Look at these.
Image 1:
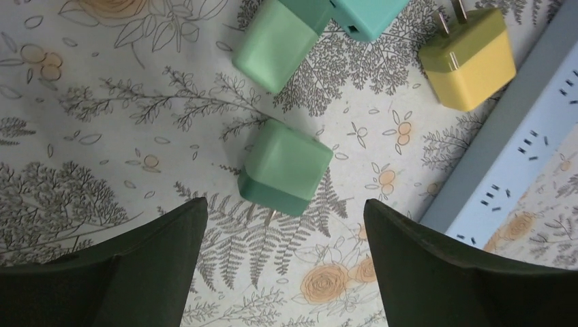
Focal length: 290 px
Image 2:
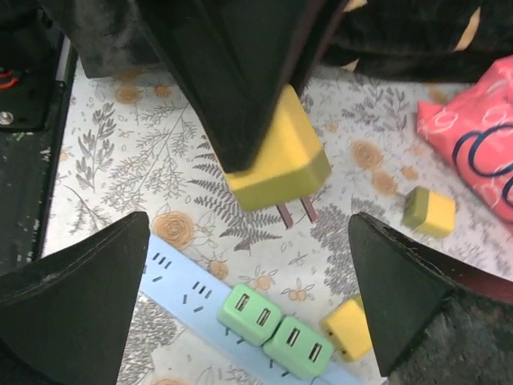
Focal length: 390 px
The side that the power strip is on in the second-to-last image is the right.
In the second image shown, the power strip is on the left.
